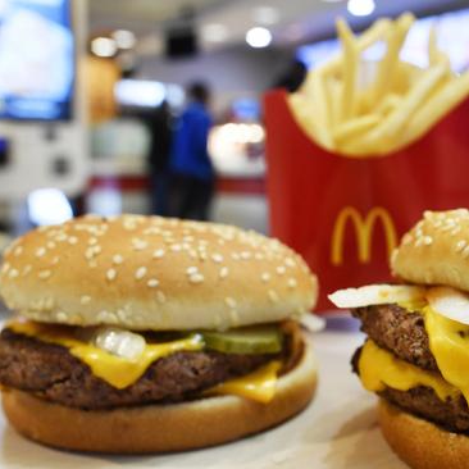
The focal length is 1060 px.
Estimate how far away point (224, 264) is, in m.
0.35
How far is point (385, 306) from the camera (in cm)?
32.7
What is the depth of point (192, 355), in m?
0.33
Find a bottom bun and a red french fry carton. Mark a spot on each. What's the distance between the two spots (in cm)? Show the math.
Bottom bun: pixel (160, 418), depth ~ 32.6 cm
Red french fry carton: pixel (362, 194), depth ~ 45.2 cm
Difference in the image plane ~ 9.6 cm
Depth difference = 45.2 - 32.6 = 12.6 cm
Total distance = sqrt(difference in the image plane**2 + depth difference**2) = sqrt(9.6**2 + 12.6**2) = 15.8 cm
